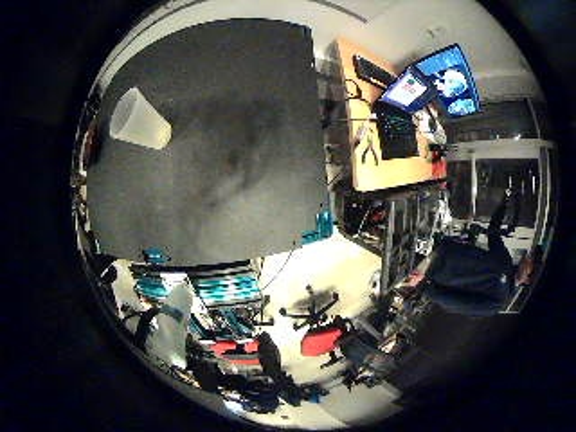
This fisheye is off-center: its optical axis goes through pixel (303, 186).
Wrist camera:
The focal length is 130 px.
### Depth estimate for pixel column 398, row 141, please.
570 millimeters

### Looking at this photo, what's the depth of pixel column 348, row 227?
1314 millimeters

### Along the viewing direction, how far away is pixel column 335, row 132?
1323 millimeters

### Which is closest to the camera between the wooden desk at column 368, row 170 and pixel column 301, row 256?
The wooden desk at column 368, row 170

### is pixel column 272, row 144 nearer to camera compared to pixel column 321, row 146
Yes

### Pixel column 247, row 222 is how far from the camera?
313 millimeters

